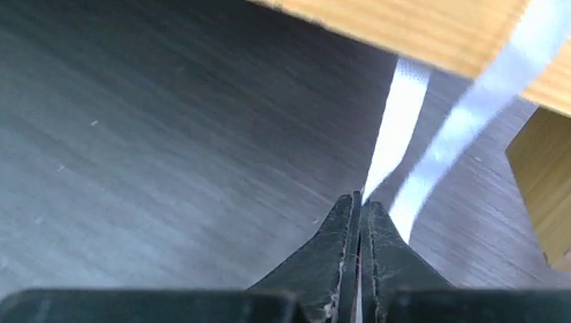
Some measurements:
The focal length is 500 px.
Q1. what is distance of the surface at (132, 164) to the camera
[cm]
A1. around 22.7 cm

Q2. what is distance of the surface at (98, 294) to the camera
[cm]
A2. around 3.7 cm

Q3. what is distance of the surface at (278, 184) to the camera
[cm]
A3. around 24.3 cm

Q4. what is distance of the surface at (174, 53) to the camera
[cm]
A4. around 26.6 cm

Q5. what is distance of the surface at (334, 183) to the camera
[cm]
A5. around 25.4 cm

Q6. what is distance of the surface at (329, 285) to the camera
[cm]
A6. around 8.1 cm

